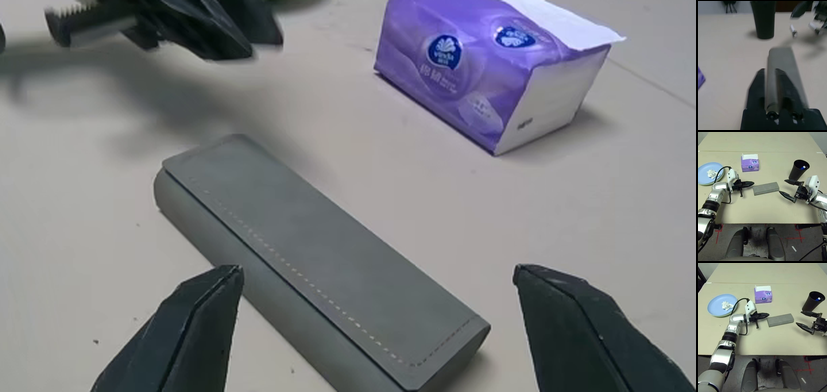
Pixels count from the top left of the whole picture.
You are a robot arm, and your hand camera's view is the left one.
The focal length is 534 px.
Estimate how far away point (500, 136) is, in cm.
32.4
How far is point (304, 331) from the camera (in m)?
0.201
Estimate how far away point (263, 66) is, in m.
0.377
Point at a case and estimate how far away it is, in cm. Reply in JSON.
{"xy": [317, 274], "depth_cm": 20.3}
